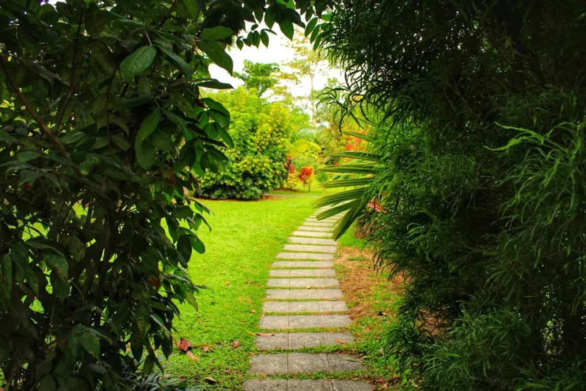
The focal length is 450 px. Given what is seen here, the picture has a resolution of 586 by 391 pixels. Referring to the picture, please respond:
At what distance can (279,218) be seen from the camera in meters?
8.74

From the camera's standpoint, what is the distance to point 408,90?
1.90m

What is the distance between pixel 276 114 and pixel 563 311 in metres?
10.4

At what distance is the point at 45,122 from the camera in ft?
5.72

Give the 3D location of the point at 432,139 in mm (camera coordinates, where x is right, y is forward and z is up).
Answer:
(604, 1950, 241)

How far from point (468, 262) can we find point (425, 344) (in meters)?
0.63

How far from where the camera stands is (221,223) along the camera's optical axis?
26.7ft

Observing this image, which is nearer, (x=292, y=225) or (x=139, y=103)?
(x=139, y=103)

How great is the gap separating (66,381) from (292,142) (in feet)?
38.6

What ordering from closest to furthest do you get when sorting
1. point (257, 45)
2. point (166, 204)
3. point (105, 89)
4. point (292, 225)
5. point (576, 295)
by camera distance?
point (576, 295) < point (105, 89) < point (166, 204) < point (257, 45) < point (292, 225)

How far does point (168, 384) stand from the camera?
2.30 metres

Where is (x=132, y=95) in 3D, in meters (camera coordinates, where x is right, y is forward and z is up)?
(-0.53, 1.48, 0.33)

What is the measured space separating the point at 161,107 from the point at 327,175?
34.4 feet

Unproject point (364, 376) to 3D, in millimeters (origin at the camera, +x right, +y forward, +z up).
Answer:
(477, 3008, -1205)

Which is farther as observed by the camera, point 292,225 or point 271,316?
point 292,225

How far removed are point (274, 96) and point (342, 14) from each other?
1852cm

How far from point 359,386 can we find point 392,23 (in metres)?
2.19

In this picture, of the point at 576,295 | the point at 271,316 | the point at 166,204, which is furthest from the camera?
the point at 271,316

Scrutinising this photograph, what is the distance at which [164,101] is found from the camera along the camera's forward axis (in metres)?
1.30

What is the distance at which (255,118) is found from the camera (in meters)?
11.2

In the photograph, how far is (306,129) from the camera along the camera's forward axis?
1794 cm

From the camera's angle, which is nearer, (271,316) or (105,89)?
(105,89)

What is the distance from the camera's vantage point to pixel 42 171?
1135 mm
